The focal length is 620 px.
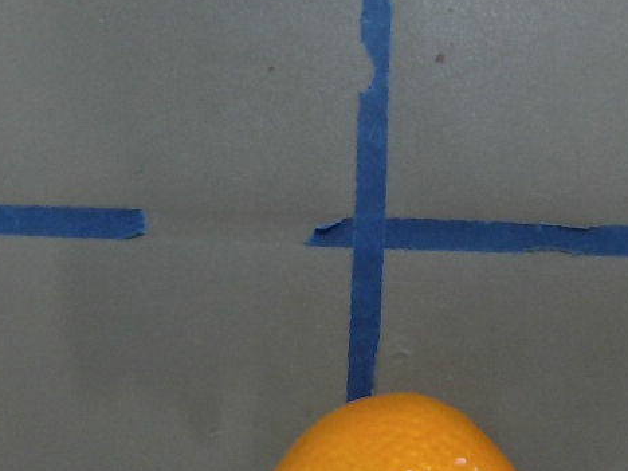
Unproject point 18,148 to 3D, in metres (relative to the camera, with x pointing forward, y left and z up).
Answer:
(0.207, 0.097, 0.029)

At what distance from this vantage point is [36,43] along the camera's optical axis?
0.681 ft

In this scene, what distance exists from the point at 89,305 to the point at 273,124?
0.271 feet

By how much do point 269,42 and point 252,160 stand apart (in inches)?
1.55

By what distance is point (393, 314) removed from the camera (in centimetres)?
19.6

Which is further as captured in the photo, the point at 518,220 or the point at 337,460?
the point at 518,220

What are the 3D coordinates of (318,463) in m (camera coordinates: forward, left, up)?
(0.153, -0.001, -0.055)

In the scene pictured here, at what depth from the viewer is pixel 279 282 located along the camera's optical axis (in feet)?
0.652

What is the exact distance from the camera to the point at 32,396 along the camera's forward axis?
20.5 centimetres

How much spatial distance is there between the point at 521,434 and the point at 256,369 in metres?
0.084

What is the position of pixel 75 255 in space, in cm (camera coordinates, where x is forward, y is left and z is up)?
(20.5, 7.6, -0.6)

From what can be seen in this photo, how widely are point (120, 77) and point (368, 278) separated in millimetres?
104

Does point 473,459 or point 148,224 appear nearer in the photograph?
point 473,459

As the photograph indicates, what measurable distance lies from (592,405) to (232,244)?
12.3cm

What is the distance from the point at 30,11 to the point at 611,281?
20.8 cm

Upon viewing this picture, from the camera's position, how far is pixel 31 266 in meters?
0.206

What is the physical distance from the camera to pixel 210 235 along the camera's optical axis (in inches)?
7.92

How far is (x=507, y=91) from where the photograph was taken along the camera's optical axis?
19.5 centimetres

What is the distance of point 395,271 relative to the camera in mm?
196

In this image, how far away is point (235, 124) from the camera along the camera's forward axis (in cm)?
20.1
